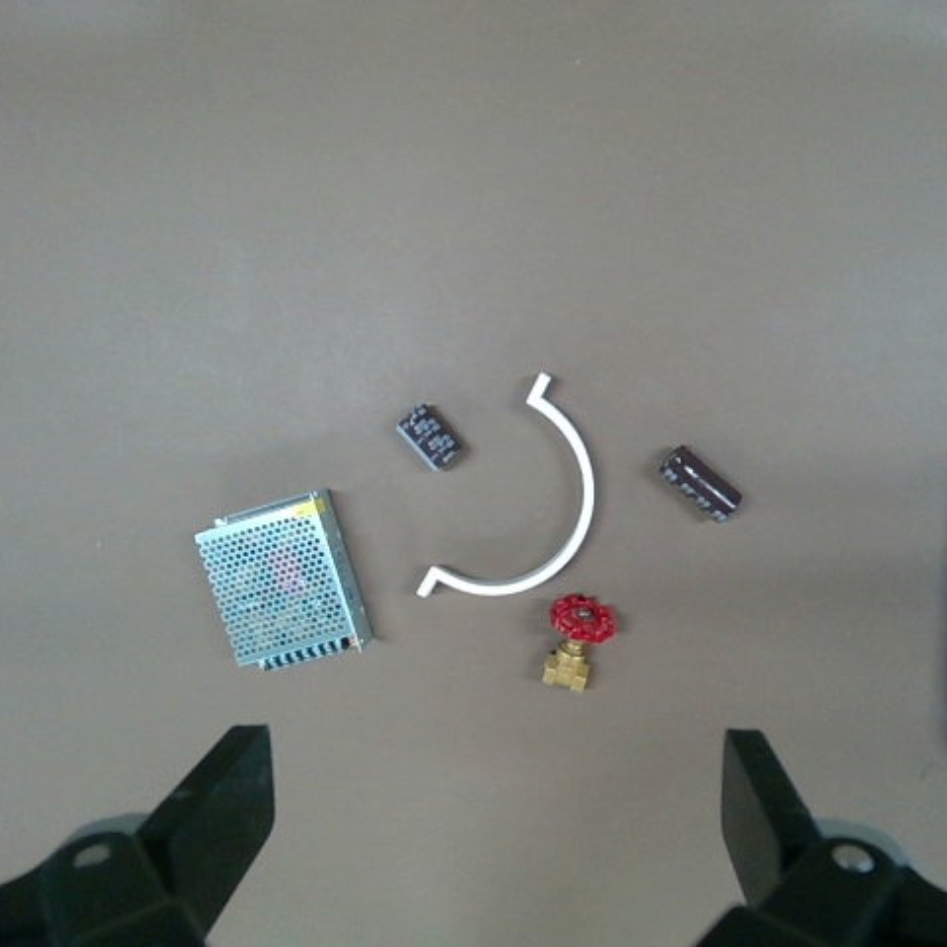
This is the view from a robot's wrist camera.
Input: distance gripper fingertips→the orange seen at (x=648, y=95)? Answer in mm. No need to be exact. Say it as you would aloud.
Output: Not in the image.
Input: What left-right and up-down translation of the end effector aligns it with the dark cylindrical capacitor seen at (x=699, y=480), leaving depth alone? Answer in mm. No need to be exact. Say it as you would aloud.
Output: One hundred twenty-eight millimetres right, twenty-six millimetres up.
